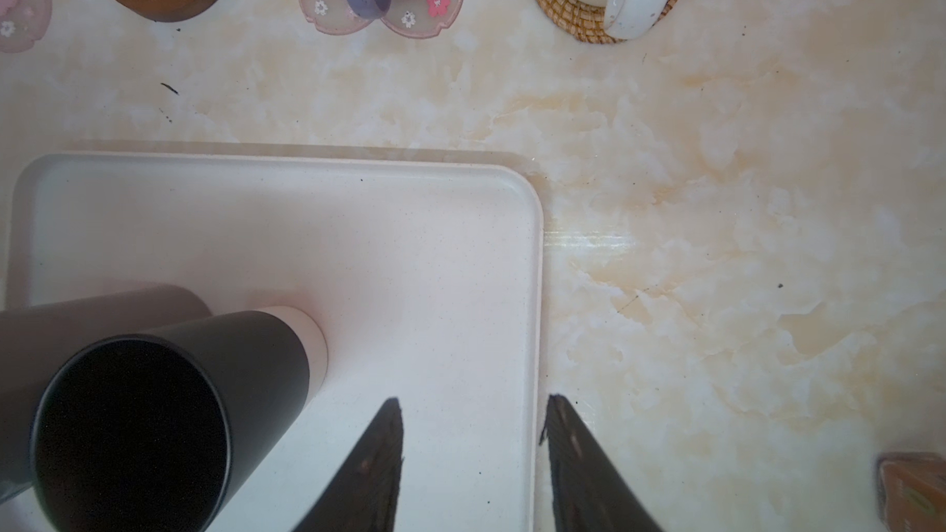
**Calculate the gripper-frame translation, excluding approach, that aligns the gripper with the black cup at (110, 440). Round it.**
17 cm to the left, 7 cm down

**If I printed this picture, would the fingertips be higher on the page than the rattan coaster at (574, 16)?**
no

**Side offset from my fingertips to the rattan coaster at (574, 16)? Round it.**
7 cm to the right

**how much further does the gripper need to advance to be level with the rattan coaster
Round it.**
20 cm

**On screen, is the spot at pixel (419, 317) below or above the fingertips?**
above

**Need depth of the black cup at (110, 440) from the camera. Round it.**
16 cm

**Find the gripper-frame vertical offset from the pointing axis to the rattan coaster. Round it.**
10 cm up

